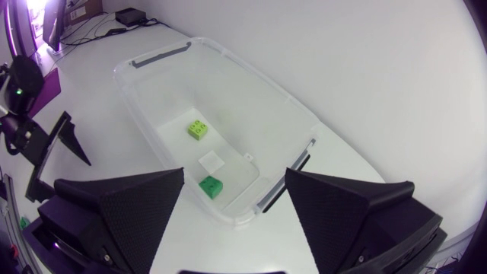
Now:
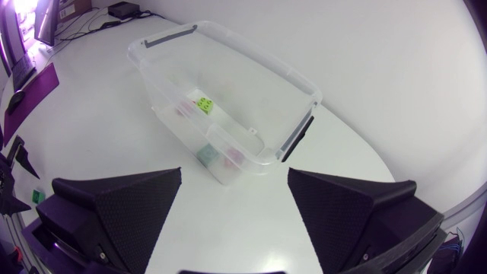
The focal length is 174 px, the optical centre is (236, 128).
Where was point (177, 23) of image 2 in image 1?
[181, 34]
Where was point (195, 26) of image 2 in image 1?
[189, 43]
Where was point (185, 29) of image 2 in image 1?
[178, 47]
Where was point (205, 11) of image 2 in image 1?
[209, 22]
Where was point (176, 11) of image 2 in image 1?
[181, 20]
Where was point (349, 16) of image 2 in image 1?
[361, 31]
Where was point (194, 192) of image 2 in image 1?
[181, 218]
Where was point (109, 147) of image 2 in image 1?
[102, 164]
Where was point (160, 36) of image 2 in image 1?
[150, 56]
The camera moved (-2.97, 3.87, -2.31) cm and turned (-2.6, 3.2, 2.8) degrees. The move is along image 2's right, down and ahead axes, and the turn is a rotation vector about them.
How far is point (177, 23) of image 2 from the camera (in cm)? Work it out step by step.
Same point in image 1: (181, 34)
Lens distortion: too large to triangulate
Depth by eye ~ 65.6 cm
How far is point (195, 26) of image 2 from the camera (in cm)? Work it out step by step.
Same point in image 1: (189, 43)
Lens distortion: too large to triangulate
Depth by eye ~ 30.3 cm
